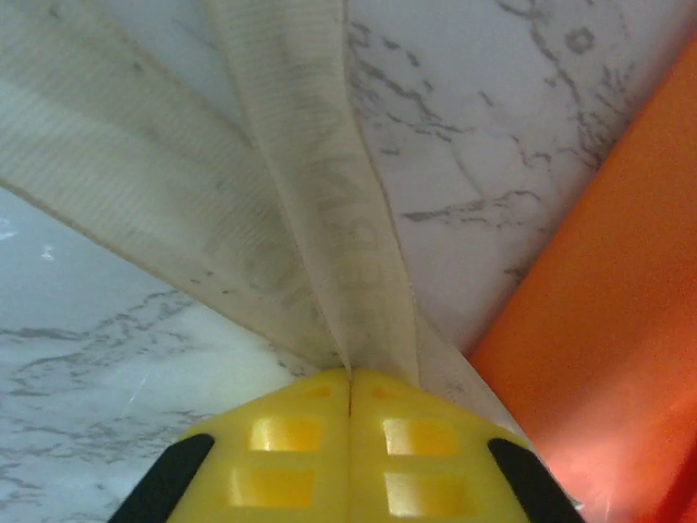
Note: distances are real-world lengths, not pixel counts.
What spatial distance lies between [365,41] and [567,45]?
36mm

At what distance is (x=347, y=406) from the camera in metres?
0.074

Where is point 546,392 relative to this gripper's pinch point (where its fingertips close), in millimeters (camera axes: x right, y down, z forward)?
(46, 2, 5)

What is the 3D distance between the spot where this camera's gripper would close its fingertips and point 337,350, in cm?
1.8

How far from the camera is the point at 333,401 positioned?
75 mm

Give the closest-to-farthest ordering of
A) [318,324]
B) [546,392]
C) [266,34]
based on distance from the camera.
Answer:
[266,34] < [318,324] < [546,392]

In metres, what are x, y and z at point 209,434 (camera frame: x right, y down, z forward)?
(-0.021, 0.027, 0.065)

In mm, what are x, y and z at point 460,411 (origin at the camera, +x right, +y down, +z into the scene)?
(19, 26, 72)

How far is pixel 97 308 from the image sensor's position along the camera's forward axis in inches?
2.67

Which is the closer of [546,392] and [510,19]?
[510,19]

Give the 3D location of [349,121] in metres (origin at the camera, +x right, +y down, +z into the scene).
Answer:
(0.000, -0.021, 0.064)

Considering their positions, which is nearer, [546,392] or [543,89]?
[543,89]

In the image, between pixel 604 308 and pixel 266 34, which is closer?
pixel 266 34

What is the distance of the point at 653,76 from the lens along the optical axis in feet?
0.256

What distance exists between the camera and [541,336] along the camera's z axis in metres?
0.093

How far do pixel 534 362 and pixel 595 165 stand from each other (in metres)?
0.044

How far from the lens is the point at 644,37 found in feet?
0.242

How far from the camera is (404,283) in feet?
0.258

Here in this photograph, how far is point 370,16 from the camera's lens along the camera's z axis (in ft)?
0.197

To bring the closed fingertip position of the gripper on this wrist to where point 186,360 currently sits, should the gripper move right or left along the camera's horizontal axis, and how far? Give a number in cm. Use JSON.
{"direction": "left", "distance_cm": 3.0}

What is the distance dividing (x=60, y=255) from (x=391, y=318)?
0.181ft

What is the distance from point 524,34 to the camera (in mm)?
68

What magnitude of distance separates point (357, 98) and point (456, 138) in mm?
19

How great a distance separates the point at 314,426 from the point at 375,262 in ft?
0.097

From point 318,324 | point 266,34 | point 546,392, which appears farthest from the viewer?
point 546,392

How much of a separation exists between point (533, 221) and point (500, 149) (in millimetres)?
18
